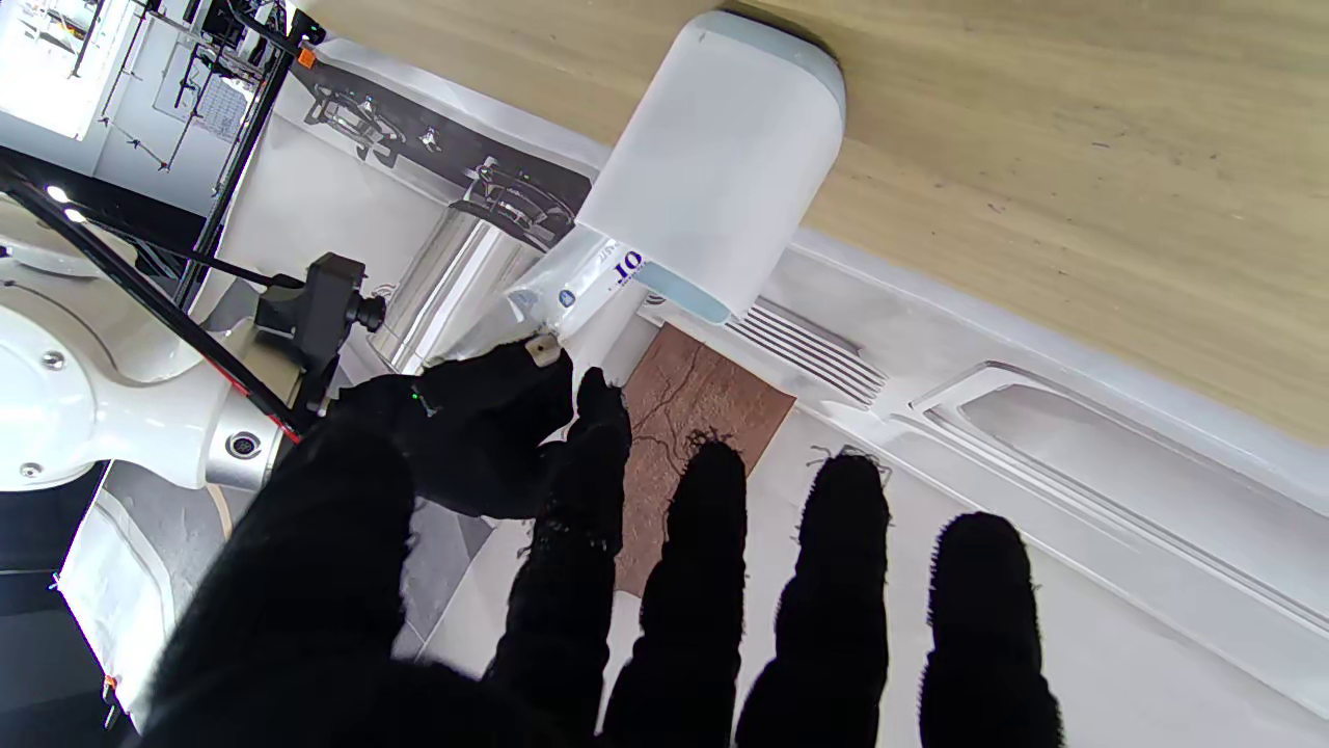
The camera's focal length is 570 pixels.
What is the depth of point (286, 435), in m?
0.25
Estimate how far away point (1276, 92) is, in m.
0.15
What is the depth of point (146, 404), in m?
0.23
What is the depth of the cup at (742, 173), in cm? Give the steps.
Physical size: about 9.3 cm
Endpoints: (634, 112), (805, 209)
Size in the image = sqrt((805 - 634)^2 + (209 - 112)^2) = 197 px
Distance from the camera = focal length * physical size / size in the image = 570 * 9.3 / 197 = 26.9 cm
